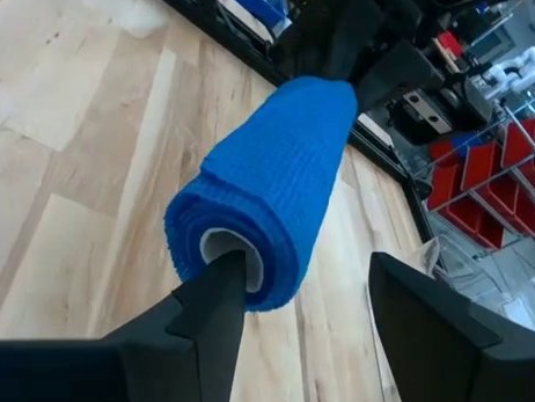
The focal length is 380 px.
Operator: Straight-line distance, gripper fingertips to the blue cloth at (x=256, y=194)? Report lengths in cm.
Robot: 2.7 centimeters
